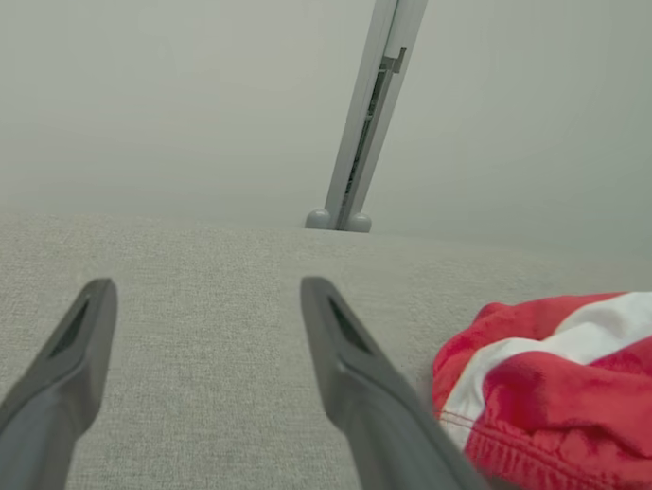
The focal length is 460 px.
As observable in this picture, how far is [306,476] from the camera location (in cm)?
21.3

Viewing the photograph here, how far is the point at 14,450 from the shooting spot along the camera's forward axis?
57 millimetres

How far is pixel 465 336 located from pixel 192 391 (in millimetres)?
154

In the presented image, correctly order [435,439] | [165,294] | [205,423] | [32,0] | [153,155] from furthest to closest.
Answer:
[153,155], [32,0], [165,294], [205,423], [435,439]

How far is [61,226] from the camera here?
1.200ft

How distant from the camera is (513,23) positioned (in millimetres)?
755

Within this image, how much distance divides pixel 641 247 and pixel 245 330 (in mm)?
956

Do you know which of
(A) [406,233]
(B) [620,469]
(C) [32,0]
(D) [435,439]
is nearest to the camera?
(D) [435,439]

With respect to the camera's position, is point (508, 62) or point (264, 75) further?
point (508, 62)

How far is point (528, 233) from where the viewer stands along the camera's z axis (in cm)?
94.1

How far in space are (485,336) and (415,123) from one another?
57.1 centimetres

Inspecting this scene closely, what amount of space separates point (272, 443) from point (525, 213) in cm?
80.3

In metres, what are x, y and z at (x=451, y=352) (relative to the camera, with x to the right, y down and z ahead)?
(0.068, 0.060, 0.276)

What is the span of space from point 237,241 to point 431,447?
35.3cm

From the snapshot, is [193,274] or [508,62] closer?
[193,274]

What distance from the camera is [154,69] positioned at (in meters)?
0.660

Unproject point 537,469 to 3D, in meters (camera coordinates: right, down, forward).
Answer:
(0.081, 0.088, 0.198)

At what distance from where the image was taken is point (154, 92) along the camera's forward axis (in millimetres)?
675

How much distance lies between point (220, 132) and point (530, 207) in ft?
1.846

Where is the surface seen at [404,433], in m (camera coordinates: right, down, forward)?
(0.011, 0.028, 0.071)

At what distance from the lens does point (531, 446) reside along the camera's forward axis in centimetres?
20.2

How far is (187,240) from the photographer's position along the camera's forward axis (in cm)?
38.9

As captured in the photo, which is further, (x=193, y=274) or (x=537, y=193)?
(x=537, y=193)
